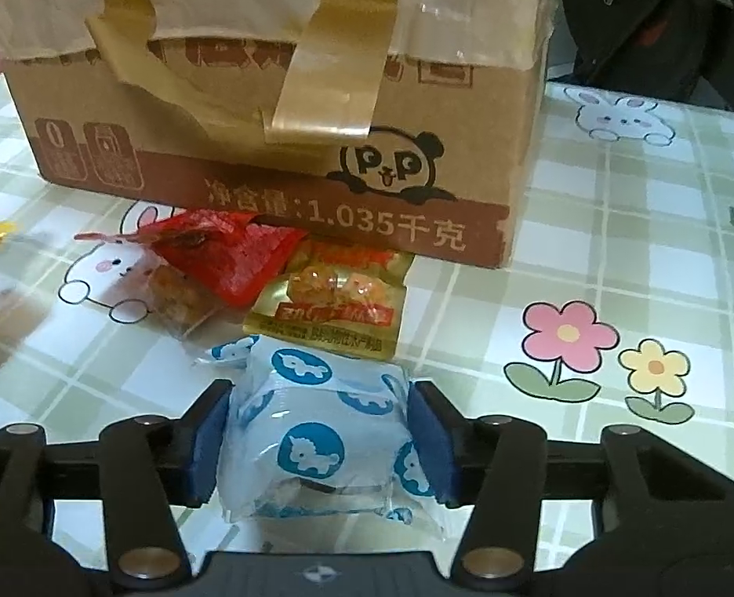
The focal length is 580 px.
(1) Find the distance between the blue-and-white packet at column 321, row 442 and the camera. Give it in centimeters. Return JSON.
Solution: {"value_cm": 12.2}
(2) From this vantage point, how far off is the point at column 353, row 278 in centimeters? Return JSON.
Solution: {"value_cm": 24.4}
(3) Is the point at column 452, row 450 or is the point at column 59, row 56 the farther one from the camera? Return JSON.
Solution: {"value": "point at column 59, row 56"}
(4) Please report the distance between the lens and the point at column 261, row 524. Give it in centimeters. Return JSON.
Solution: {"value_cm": 17.8}
(5) how far away is the point at column 731, row 280 from the blue-and-white packet at column 321, row 442
Give it in centimeters. Return JSON.
Solution: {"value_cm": 22.3}
